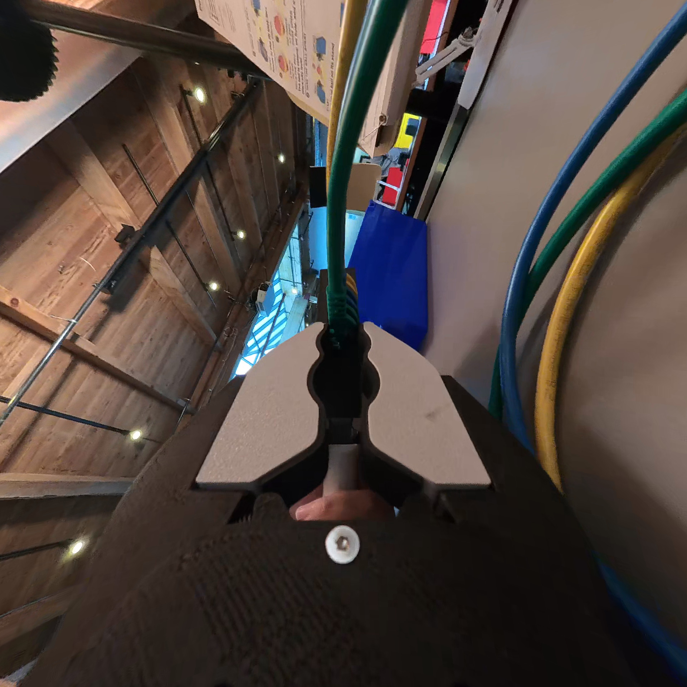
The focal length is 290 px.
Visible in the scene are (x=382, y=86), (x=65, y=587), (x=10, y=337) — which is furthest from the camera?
(x=65, y=587)

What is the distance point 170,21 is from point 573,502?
3729mm

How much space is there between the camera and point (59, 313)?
8.822 feet

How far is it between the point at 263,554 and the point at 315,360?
6.0 cm

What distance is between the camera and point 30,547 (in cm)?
294.3

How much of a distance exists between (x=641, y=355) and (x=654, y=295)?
0.02 m

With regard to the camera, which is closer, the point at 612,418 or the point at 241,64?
the point at 612,418

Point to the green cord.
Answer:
[340, 208]

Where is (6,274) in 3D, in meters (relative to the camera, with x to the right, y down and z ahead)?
(-2.605, -0.529, 2.226)

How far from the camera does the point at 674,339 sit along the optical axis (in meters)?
0.07

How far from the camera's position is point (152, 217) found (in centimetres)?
298.9

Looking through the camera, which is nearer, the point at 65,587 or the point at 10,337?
the point at 10,337

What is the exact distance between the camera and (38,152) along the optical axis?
7.355 feet

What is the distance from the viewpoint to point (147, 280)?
145.43 inches

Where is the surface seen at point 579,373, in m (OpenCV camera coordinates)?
(0.081, 0.010, 0.099)

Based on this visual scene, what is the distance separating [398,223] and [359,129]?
16.37 inches

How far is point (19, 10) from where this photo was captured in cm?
72.8

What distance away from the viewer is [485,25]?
36.5 cm
